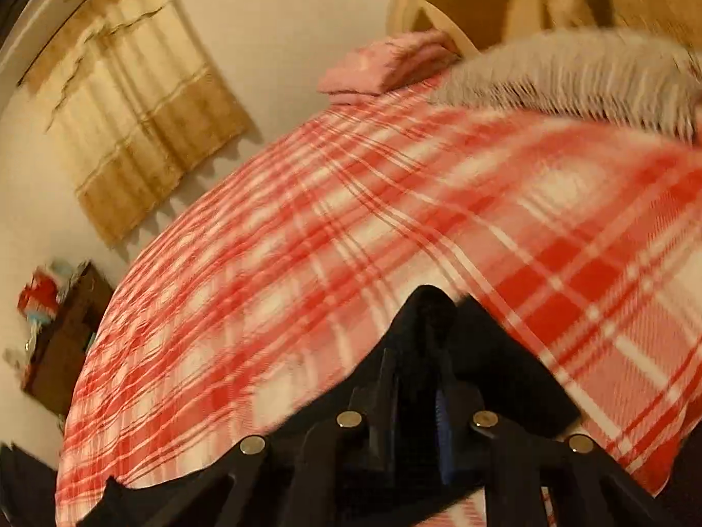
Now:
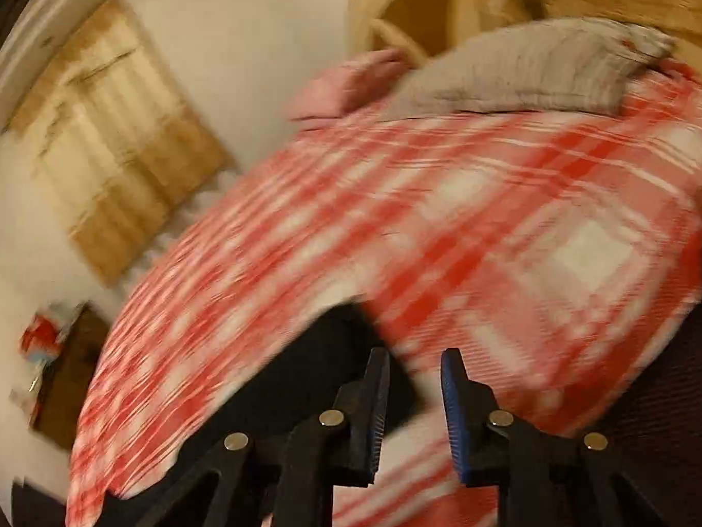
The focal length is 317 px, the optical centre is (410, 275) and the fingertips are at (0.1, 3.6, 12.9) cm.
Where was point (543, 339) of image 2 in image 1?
[681, 358]
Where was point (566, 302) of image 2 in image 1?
[694, 325]
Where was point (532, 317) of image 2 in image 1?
[671, 338]
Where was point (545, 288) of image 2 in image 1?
[674, 310]
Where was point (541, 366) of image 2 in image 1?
[678, 383]
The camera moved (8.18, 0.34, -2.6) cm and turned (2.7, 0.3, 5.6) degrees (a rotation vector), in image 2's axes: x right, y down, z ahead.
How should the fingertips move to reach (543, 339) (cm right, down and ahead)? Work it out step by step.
Same point in image 1: (681, 358)
Lens distortion: too large to triangulate
Estimated depth ≈ 15.2 cm
Right of the camera ≈ 6.9 cm
Down from the camera ≈ 3.3 cm
From the fingertips = (right, down, depth) - fingertips = (6.9, 3.3, 15.2) - (0.1, 3.6, 12.9) = (6.8, -0.3, 2.3) cm
Is that point where the fingertips would close? no
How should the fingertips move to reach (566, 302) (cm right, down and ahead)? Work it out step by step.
Same point in image 1: (694, 325)
Lens distortion: too large to triangulate
Estimated depth ≈ 15.7 cm
Right of the camera ≈ 8.5 cm
Down from the camera ≈ 1.5 cm
From the fingertips = (right, down, depth) - fingertips = (8.5, 1.5, 15.7) - (0.1, 3.6, 12.9) = (8.4, -2.1, 2.8) cm
Is that point where the fingertips would close? no
